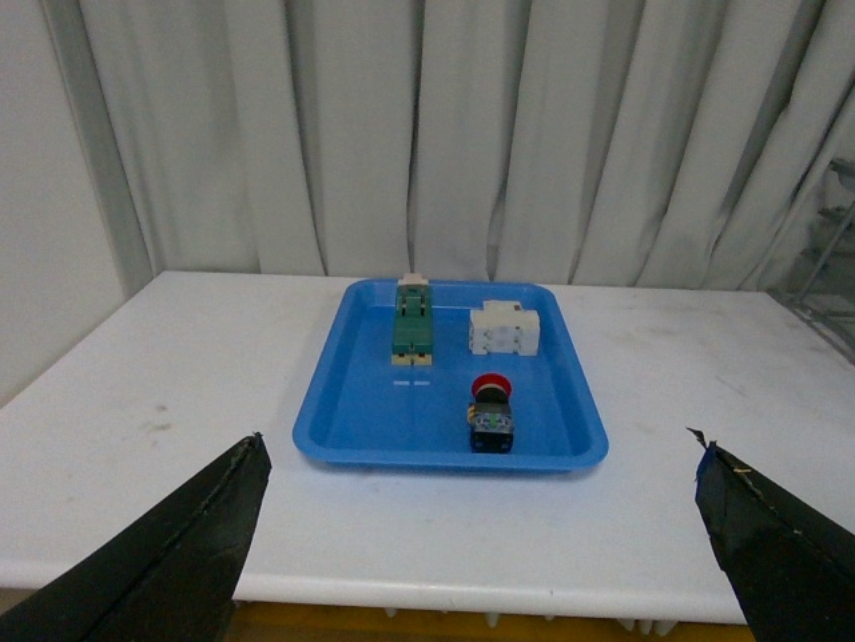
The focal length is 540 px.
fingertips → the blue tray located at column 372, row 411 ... 41.9 centimetres
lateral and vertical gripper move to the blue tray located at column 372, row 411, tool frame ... left: 6.1 centimetres; down: 25.5 centimetres
